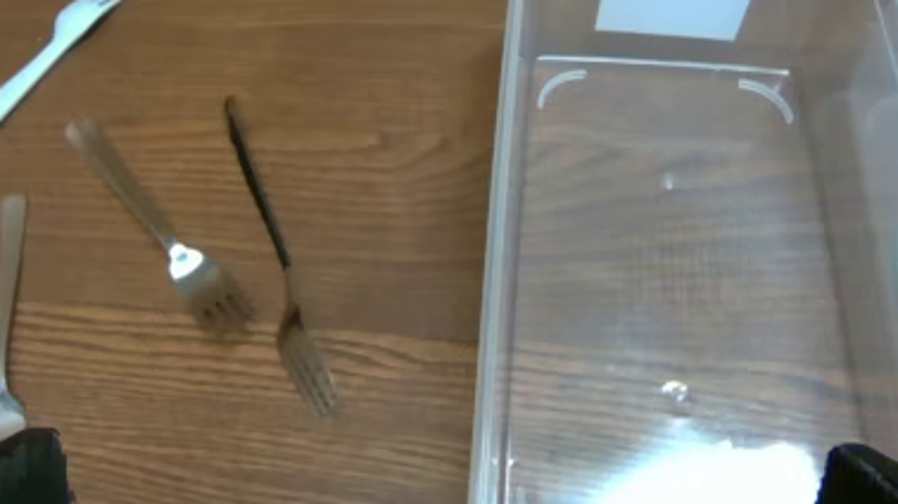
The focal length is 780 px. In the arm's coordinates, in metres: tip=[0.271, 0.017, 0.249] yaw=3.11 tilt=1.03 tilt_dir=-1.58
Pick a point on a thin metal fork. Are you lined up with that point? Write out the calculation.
Thin metal fork: pixel (305, 362)
Spot straight below the gripper: below the image
Error right in the image ≈ -0.074 m
Error up in the image ≈ 0.113 m
Image right, in the arm's axes = (cos(yaw), sin(yaw)) = (cos(3.11), sin(3.11)) = (-1.000, 0.032)
Image up, in the arm's axes = (-sin(yaw), cos(yaw)) = (-0.032, -1.000)
Move = error right × image right + error up × image up = -0.074 × (-1.000, 0.032) + 0.113 × (-0.032, -1.000) = (0.070, -0.115) m
Goal = tip + move = (0.271, 0.017) + (0.070, -0.115) = (0.341, -0.098) m
Distance to move = √(0.070² + (-0.115)²) = 0.135 m
Lined up (within 0.02 m)? 0.135 ≥ 0.02, so no
